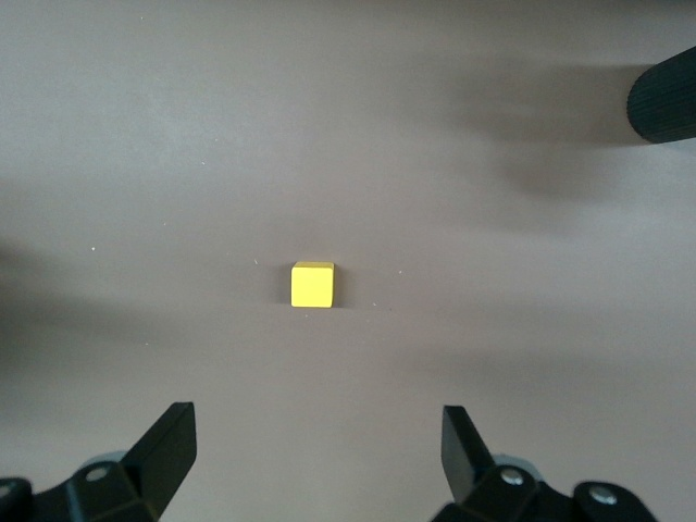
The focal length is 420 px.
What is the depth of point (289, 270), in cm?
56.4
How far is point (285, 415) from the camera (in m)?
0.596
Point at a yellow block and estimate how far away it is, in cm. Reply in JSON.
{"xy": [312, 277], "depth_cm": 51.7}
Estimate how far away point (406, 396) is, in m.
0.587
